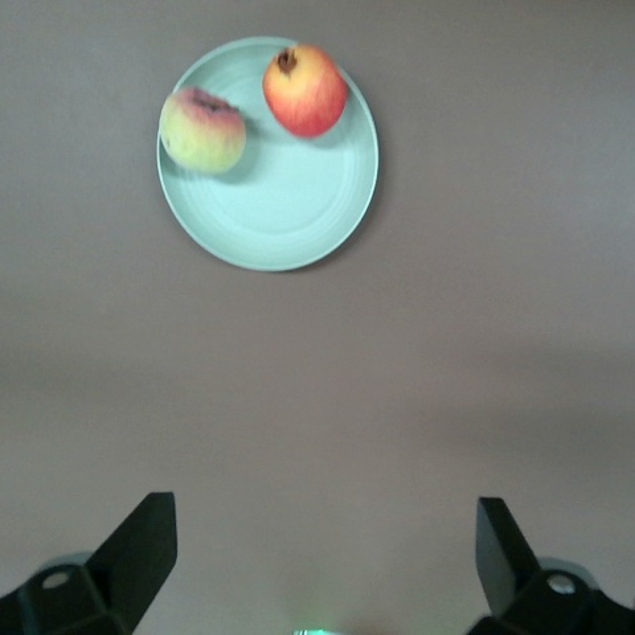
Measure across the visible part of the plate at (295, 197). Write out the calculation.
Real size ≈ 23.1 cm
Edges: (267, 37), (267, 270)
Size in pixels = 270 - 37 = 233 px
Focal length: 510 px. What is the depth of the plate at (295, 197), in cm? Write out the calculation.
Depth = focal length × real size / size in pixels = 510 × 23.1 / 233 = 50.6 cm
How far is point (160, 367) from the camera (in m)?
0.59
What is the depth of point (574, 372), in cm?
57.9
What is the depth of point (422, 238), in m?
0.55
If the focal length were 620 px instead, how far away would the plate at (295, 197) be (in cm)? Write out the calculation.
Depth = focal length × real size / size in pixels = 620 × 23.1 / 233 = 61.5 cm
